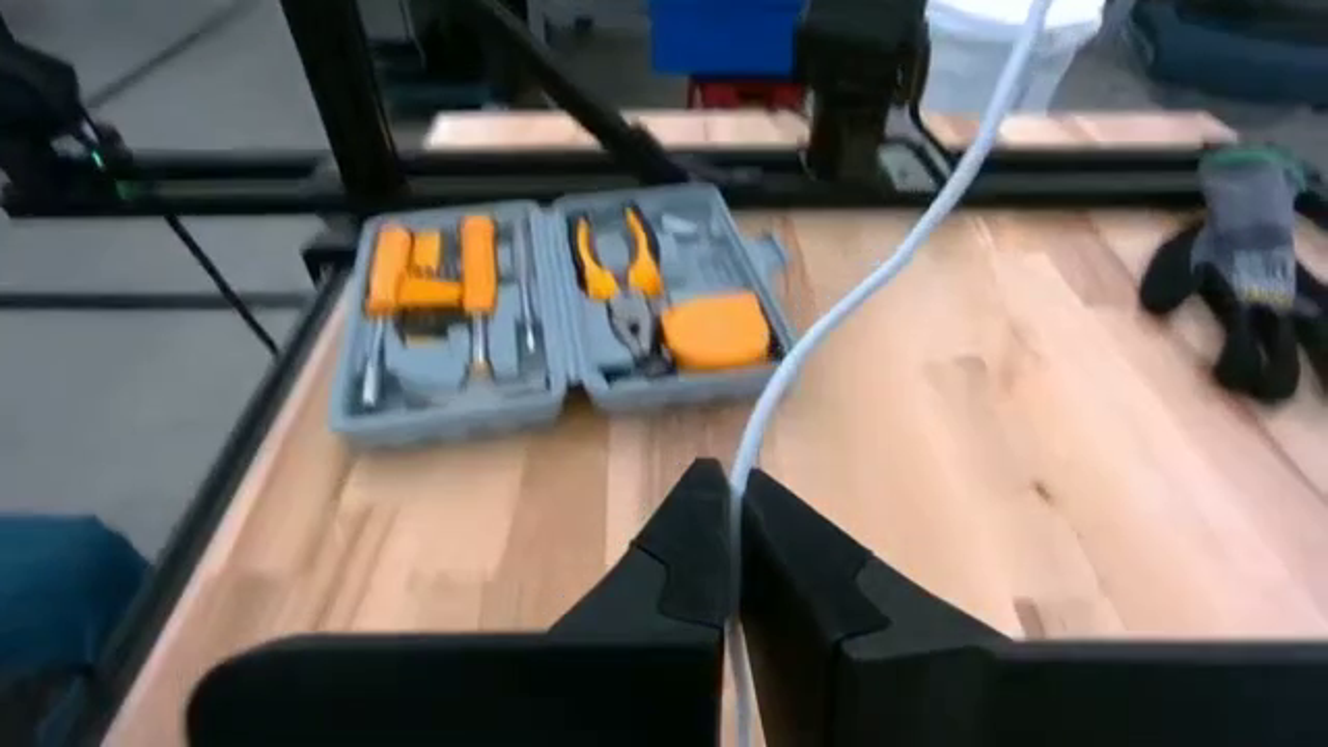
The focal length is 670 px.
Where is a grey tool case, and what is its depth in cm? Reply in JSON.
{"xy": [445, 403], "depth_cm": 34.3}
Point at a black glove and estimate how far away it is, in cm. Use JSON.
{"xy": [1229, 258], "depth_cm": 44.6}
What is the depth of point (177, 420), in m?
1.335
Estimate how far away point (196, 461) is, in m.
1.264
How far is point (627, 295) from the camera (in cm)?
40.4
